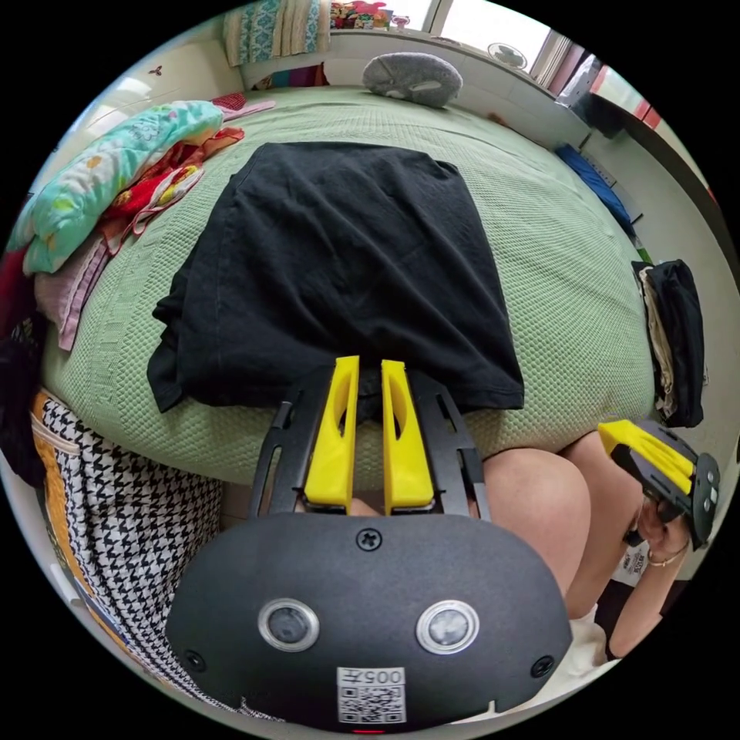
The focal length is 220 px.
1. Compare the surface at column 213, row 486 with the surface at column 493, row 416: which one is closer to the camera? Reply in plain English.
I'd say the surface at column 493, row 416.
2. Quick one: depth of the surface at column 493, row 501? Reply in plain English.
About 6.6 in from the camera.
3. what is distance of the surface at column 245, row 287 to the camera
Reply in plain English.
The camera is 6.9 in from the surface at column 245, row 287.
